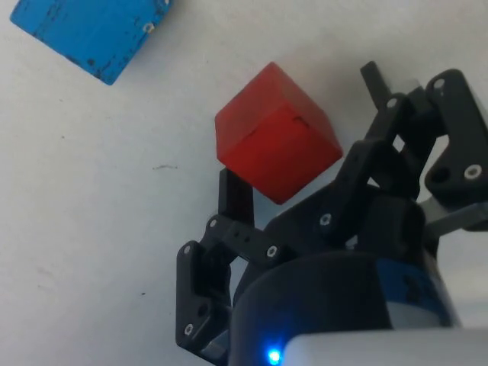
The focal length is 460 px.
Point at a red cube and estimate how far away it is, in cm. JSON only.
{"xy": [276, 131], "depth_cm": 23.5}
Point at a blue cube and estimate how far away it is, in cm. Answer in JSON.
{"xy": [88, 34], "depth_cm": 19.9}
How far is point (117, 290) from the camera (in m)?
0.367
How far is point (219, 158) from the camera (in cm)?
24.4
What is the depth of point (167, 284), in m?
0.368
